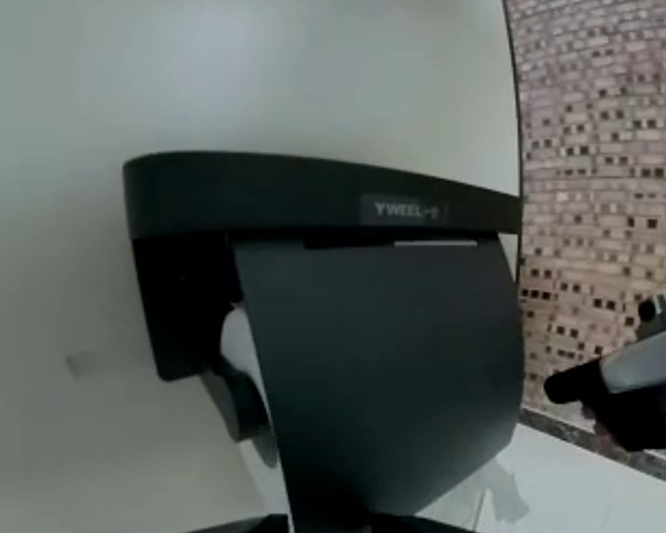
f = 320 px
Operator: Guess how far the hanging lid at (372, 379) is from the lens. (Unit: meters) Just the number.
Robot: 0.09
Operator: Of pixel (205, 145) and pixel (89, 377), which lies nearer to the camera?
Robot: pixel (89, 377)
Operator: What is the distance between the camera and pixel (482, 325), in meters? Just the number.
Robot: 0.13
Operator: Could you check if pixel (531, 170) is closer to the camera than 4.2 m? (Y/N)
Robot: Y.
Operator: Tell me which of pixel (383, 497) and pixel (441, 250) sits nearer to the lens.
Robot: pixel (383, 497)
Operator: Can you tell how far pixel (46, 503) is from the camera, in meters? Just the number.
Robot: 0.12
